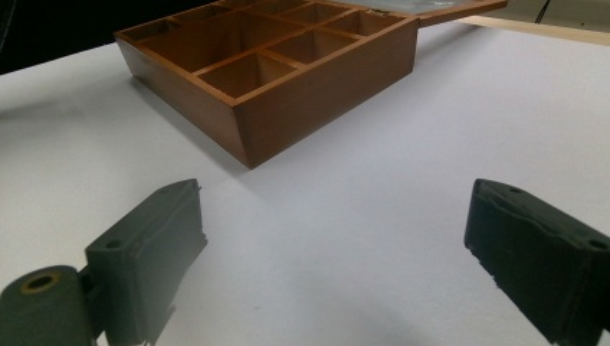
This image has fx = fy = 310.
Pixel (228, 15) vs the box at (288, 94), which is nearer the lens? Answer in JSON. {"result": "box at (288, 94)"}
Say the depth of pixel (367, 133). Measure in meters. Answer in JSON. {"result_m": 0.235}
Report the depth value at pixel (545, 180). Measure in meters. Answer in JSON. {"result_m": 0.181}
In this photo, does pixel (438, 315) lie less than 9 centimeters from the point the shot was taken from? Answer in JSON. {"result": false}
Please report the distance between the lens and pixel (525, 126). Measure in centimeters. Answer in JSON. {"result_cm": 22.0}
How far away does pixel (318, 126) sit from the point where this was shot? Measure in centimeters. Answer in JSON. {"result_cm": 24.3}
